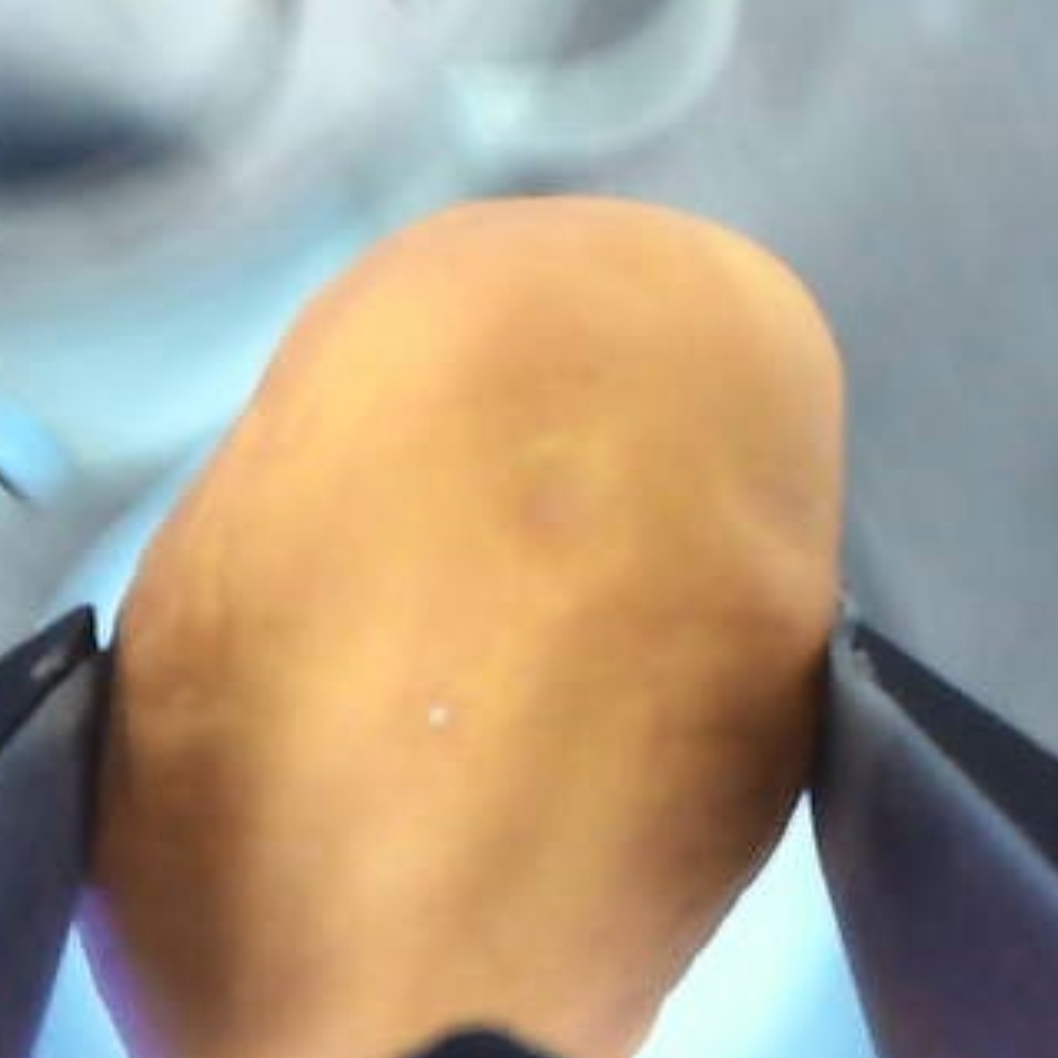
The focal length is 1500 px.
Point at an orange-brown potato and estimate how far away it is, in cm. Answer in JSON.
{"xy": [477, 620], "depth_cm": 10.5}
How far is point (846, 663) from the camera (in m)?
0.12
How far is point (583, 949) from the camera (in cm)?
10.4
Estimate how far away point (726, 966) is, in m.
0.34
